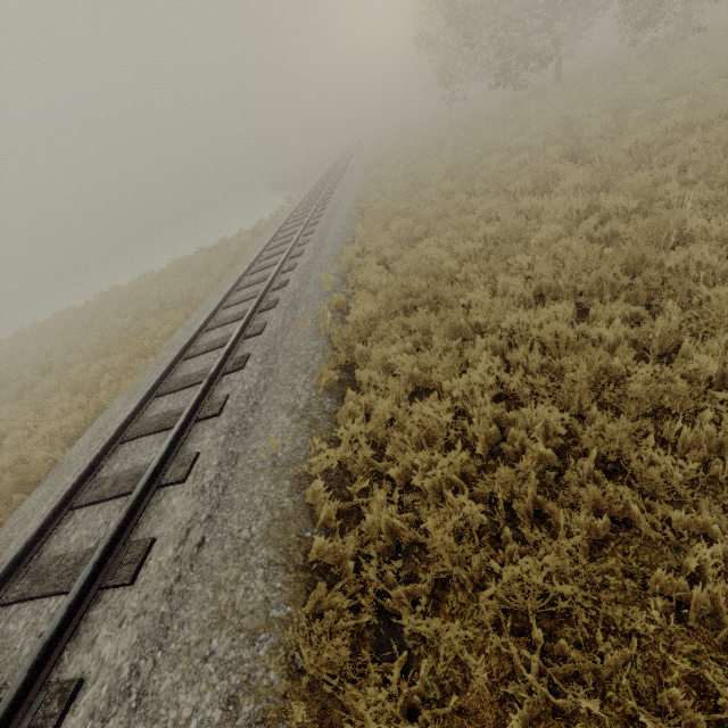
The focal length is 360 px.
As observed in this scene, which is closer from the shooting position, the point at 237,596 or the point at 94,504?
the point at 237,596

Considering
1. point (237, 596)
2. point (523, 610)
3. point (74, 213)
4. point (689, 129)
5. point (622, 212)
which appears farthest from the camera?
point (74, 213)

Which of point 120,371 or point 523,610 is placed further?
point 120,371

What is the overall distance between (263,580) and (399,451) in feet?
6.46

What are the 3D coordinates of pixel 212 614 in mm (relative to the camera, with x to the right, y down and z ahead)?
(-1364, 2253, 3270)

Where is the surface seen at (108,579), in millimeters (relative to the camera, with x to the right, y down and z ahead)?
(-2649, 2236, 3775)

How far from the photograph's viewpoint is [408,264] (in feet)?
28.5

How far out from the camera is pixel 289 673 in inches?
113

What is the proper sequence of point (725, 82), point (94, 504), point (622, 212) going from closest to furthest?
1. point (94, 504)
2. point (622, 212)
3. point (725, 82)

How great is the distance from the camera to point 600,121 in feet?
38.9

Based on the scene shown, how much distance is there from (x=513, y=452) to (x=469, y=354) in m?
1.63

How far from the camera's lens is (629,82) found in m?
14.0

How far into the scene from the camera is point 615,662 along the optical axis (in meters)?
2.33

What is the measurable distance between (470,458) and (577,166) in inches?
398

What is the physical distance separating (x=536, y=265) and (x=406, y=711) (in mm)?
6415

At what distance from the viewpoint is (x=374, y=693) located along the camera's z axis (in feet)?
8.38

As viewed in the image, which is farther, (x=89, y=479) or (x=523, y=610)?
(x=89, y=479)

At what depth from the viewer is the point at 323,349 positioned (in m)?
6.54

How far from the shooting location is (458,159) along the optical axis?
14594 millimetres

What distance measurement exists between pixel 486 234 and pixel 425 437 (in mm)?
5857

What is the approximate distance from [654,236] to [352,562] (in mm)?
6291

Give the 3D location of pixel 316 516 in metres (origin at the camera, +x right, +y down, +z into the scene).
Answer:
(-0.52, 1.67, 3.98)

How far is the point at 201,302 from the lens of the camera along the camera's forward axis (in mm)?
12375
